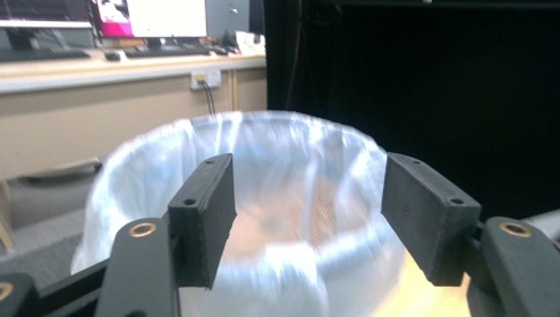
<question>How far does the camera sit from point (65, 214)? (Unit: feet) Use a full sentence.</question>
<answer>The depth at point (65, 214) is 4.8 ft.</answer>
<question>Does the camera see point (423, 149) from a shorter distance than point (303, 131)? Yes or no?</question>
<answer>No.</answer>
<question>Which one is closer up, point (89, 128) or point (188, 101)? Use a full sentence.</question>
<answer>In the comparison between point (89, 128) and point (188, 101), the closer to the camera is point (89, 128).</answer>
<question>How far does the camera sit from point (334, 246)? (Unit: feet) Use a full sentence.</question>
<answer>The photo places point (334, 246) at a depth of 0.5 ft.</answer>
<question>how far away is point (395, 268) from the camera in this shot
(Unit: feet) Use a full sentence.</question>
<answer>In camera coordinates, point (395, 268) has a depth of 0.6 ft.</answer>
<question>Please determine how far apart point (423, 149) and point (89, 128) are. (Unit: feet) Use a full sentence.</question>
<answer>The distance from point (423, 149) to point (89, 128) is 4.9 ft.</answer>
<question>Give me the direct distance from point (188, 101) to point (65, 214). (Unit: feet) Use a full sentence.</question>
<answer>The straight-line distance between point (188, 101) and point (65, 214) is 2.8 ft.</answer>
